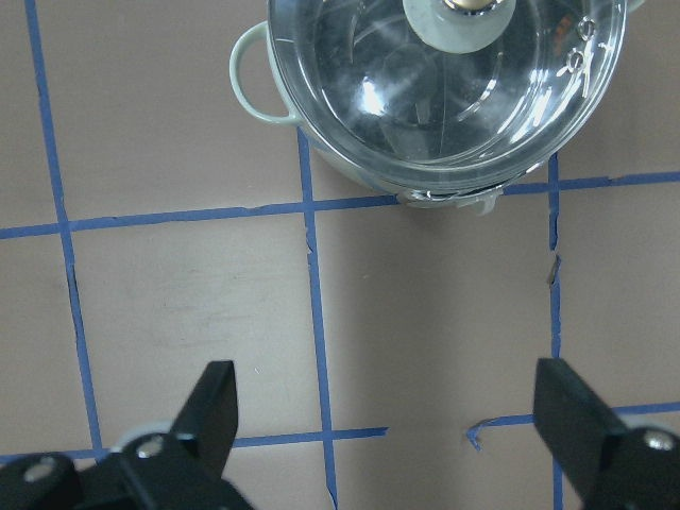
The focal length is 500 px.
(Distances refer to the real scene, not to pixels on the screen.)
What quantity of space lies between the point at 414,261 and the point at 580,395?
1.225ft

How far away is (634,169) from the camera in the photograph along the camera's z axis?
18.95 inches

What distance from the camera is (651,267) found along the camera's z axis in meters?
0.495

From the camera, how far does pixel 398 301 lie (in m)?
0.498

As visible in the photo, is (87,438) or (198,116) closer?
(198,116)

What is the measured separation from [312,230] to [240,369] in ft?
0.528

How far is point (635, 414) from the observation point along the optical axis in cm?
51.7

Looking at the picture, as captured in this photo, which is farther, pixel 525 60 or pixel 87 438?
pixel 87 438

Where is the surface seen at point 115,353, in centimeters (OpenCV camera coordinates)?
(-23.7, 10.2, 50.4)

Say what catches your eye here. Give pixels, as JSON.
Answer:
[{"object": "pot", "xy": [350, 171]}]

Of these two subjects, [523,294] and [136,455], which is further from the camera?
[523,294]

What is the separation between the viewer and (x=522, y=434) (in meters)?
0.519

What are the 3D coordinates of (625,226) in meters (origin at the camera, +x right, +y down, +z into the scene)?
(0.272, -0.026, 0.489)

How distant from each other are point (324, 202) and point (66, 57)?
0.904 feet

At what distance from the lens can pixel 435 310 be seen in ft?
1.639

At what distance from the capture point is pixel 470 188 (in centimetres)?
35.5

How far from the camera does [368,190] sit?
0.481m

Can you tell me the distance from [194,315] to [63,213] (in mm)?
161
